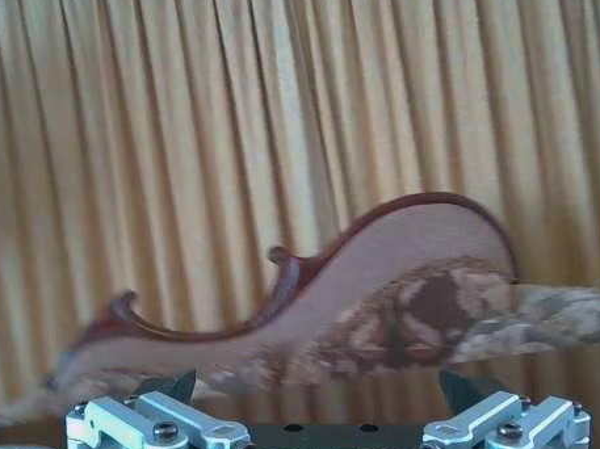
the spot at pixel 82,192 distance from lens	232 cm
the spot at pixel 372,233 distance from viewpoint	176 cm
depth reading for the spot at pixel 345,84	234 cm
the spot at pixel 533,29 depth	232 cm
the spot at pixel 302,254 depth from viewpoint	224 cm
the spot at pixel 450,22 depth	233 cm
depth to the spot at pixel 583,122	228 cm
